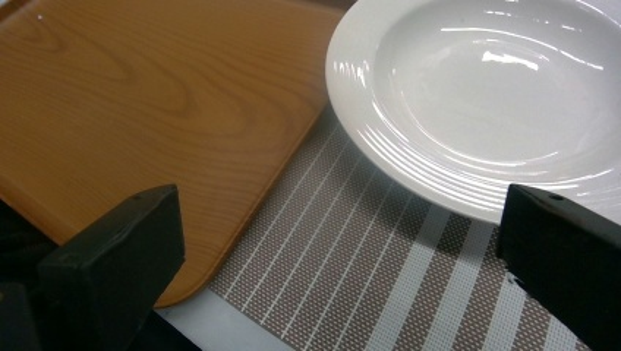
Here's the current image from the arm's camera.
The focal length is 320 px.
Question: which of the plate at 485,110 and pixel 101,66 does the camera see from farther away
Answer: pixel 101,66

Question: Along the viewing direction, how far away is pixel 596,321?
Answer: 6.5 centimeters

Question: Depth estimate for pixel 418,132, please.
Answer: 19.9 centimeters

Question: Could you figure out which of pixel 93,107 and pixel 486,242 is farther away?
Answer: pixel 93,107

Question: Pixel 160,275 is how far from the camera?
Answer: 7.6 centimeters

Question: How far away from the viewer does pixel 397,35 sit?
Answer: 22.1 centimeters

